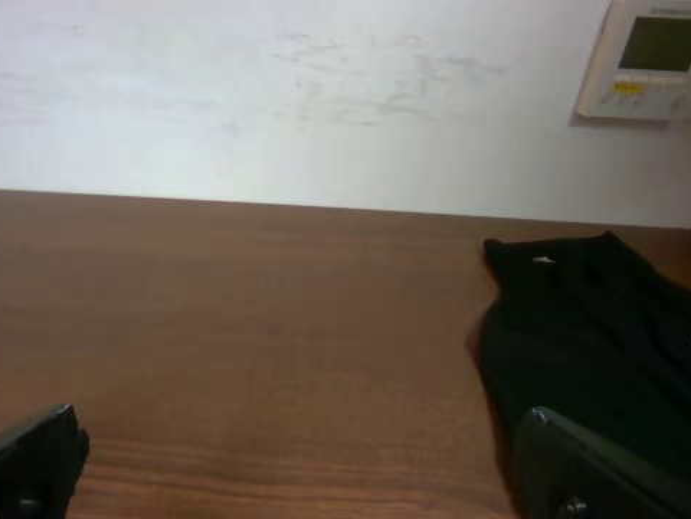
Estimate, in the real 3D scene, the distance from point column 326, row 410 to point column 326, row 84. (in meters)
0.386 meters
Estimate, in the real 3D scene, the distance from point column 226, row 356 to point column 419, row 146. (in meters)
0.373 meters
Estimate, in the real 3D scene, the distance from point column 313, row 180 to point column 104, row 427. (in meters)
0.401 meters
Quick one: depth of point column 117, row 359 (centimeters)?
33.8 centimeters
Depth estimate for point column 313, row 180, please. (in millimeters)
608 millimeters
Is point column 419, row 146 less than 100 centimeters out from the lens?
yes
